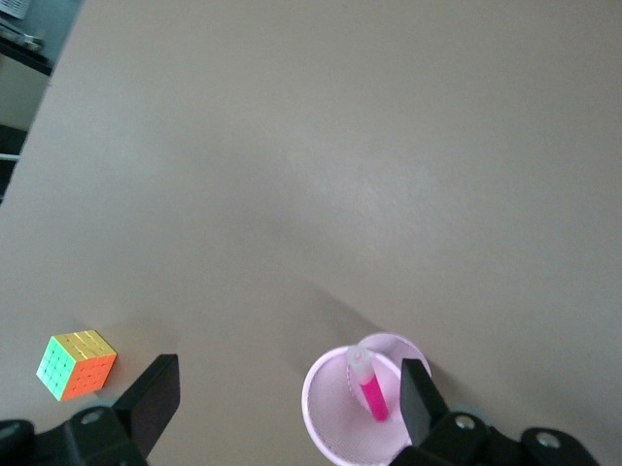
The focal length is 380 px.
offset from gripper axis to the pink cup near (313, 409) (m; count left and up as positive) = (-0.010, -0.085)
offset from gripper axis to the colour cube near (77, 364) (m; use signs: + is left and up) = (0.285, -0.123)
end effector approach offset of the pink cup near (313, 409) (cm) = 12.5
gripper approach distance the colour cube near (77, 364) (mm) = 291
